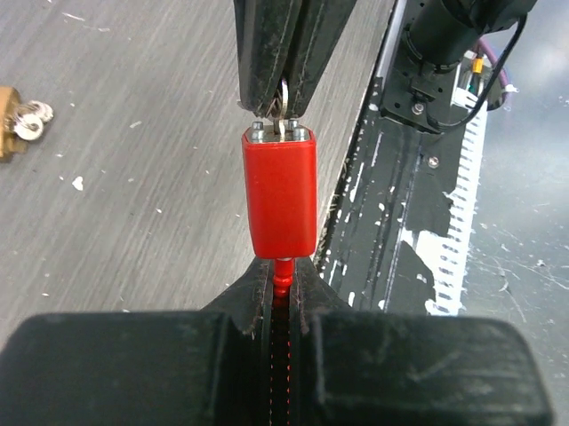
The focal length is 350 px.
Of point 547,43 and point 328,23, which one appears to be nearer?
point 328,23

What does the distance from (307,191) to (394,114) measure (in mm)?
286

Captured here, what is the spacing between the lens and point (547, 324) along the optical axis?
314 millimetres

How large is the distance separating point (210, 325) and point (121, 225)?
10.03 inches

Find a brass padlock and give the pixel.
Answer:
(6, 124)

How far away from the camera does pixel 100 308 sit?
24.4 cm

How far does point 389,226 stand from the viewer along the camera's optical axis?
12.17 inches

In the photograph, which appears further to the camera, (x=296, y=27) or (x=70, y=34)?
(x=70, y=34)

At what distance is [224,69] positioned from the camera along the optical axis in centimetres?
31.6

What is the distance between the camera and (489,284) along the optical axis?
1.027 feet

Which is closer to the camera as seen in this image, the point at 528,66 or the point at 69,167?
the point at 69,167

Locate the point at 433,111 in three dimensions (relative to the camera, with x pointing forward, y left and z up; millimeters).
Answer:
(346, -148, 103)

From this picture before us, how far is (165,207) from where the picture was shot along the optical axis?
0.27 m

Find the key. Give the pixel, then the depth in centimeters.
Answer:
(283, 122), 8.7 centimeters

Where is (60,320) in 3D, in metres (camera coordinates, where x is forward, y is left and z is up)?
(0.034, 0.022, -0.010)

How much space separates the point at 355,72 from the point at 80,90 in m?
0.25

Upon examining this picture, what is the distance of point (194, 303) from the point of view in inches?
10.16

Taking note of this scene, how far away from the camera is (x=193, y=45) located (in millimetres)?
316

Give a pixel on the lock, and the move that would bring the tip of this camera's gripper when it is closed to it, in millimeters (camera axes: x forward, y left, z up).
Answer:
(280,195), offset (-65, -1, 21)
